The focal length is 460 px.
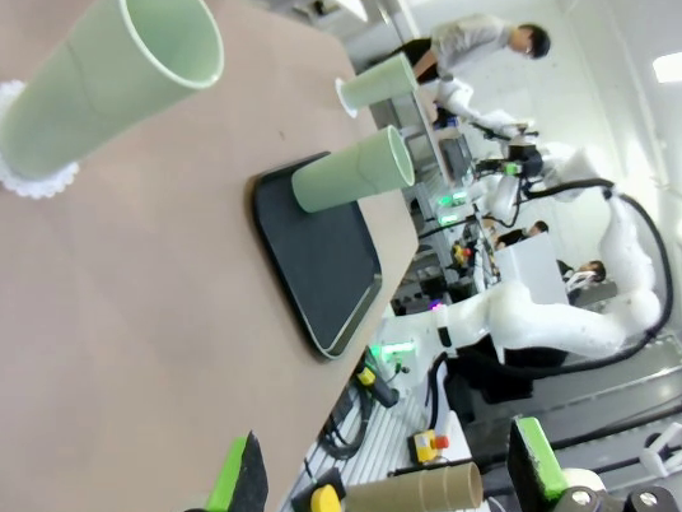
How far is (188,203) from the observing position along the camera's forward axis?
0.448 m

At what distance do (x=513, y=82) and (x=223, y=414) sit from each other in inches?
202.05

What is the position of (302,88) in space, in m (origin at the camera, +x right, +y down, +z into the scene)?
(-0.072, -0.304, 0.806)

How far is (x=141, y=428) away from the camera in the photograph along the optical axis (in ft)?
1.041

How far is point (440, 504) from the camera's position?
714 millimetres

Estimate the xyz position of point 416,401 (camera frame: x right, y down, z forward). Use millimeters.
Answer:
(217, 421, 1284)

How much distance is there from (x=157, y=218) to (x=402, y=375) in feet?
2.867

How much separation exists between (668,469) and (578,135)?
419.7 cm

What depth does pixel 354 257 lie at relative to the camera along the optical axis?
789 millimetres

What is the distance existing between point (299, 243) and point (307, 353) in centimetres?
15.3

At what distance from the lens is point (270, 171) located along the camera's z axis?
618 mm

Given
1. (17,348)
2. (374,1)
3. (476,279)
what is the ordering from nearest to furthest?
(17,348) < (476,279) < (374,1)

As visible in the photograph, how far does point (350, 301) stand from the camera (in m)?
0.724

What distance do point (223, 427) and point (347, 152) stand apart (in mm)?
390

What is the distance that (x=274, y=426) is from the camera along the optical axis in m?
0.465

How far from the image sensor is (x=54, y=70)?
0.726ft

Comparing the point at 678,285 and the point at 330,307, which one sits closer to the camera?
the point at 330,307

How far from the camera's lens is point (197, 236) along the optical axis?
17.65 inches

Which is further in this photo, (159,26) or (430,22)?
(430,22)

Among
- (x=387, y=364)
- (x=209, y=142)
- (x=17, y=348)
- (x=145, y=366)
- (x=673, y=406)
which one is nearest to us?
(x=17, y=348)

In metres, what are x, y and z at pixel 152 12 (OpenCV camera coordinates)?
(-0.123, -0.157, 0.254)

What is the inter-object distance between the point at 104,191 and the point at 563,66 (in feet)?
17.006

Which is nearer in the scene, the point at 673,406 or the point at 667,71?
the point at 673,406
